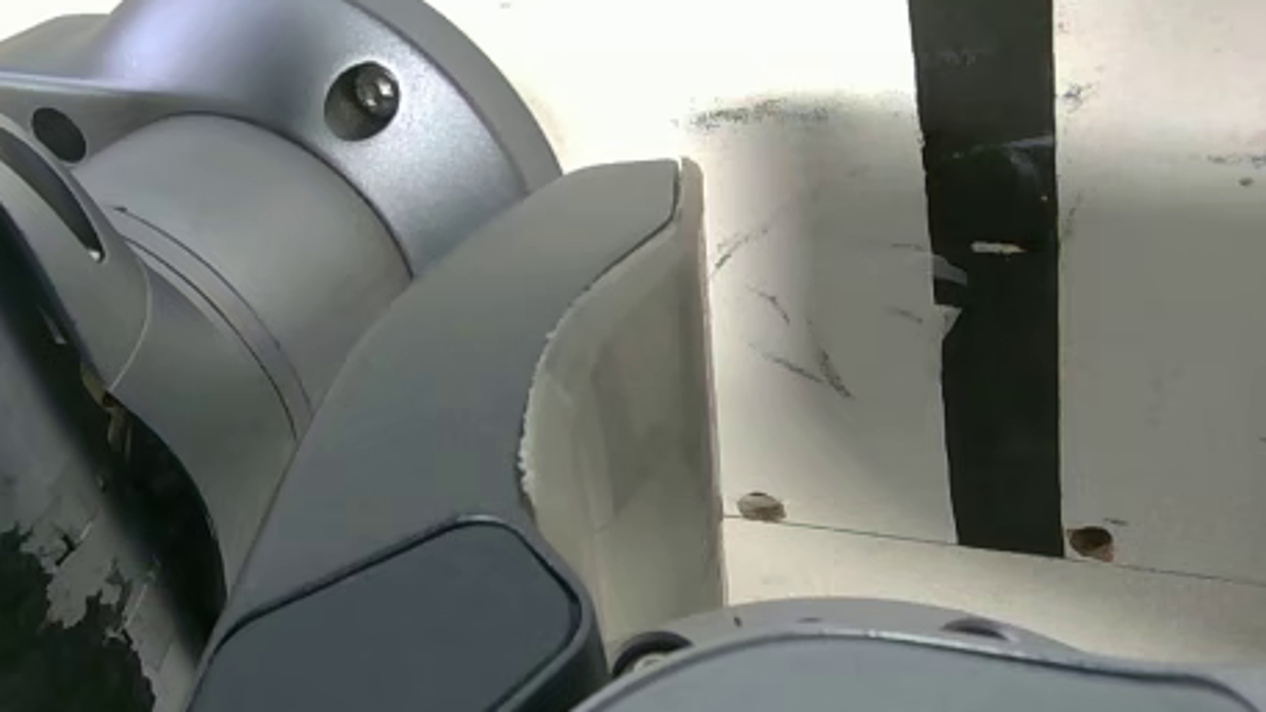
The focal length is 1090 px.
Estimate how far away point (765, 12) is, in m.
0.166
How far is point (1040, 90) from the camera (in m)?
0.158
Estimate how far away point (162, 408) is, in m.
0.142
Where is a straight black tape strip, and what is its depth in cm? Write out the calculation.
Location: (987, 109)
Edges: (918, 118), (1054, 114)
Size in the image = sqrt((1054 - 918)^2 + (118 - 114)^2) = 136 px
Real size ≈ 2.0 cm
Distance = focal length * real size / size in the image = 1090 * 2.0 / 136 = 16.0 cm
